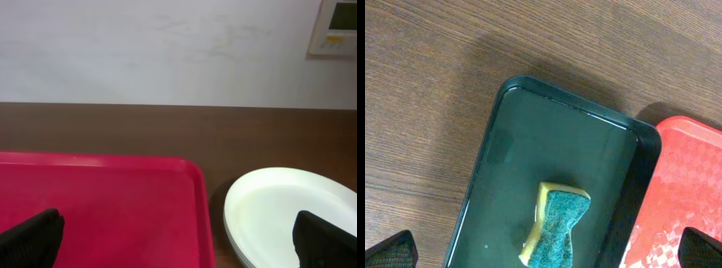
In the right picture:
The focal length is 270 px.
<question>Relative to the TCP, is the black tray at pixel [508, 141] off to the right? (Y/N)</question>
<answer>N.</answer>
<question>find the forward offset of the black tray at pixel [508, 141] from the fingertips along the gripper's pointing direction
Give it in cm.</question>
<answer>Roughly 19.2cm.</answer>
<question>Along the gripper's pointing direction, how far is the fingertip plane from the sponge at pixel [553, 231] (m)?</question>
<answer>Roughly 0.148m.</answer>
